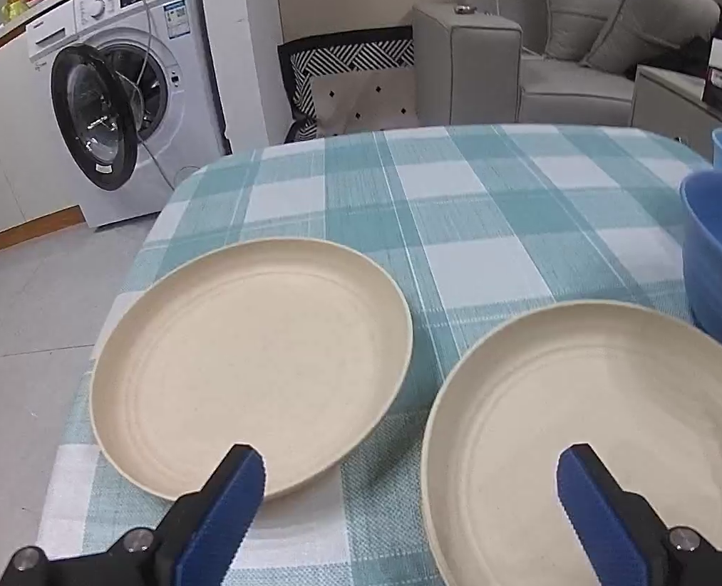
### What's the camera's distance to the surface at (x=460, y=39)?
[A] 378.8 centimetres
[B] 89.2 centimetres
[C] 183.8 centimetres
B

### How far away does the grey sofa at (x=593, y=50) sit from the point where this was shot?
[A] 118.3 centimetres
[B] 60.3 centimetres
A

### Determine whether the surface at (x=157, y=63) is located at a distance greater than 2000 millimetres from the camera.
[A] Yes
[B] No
B

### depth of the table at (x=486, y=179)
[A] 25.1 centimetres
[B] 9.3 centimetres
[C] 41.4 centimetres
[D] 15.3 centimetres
C

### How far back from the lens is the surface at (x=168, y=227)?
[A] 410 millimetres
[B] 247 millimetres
A

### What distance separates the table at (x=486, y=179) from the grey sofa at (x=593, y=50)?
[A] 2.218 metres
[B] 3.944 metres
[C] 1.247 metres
C

